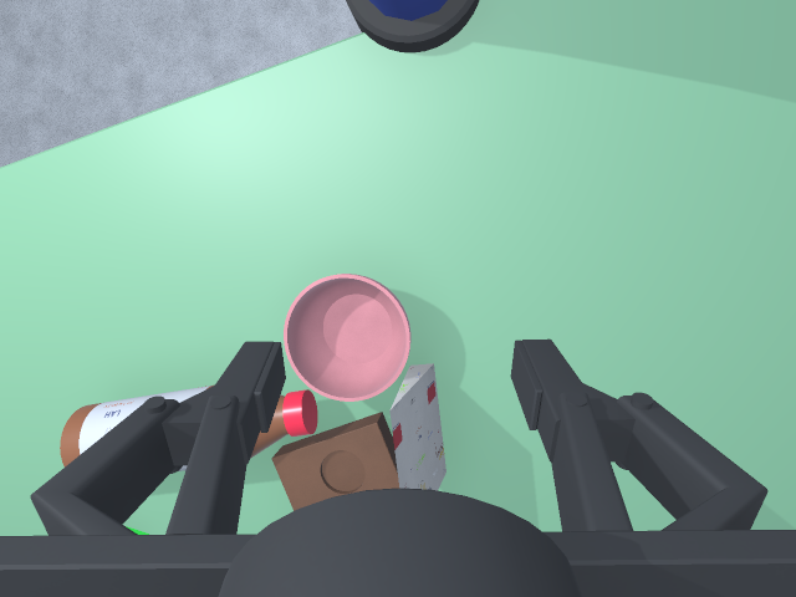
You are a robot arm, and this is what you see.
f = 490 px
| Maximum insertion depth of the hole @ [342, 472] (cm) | 0.4 |
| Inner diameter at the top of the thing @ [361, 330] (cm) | 7.7 |
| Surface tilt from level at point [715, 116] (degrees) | 0 |
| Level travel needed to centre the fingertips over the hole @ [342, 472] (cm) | 14.2 |
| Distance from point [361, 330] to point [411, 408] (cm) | 7.5 |
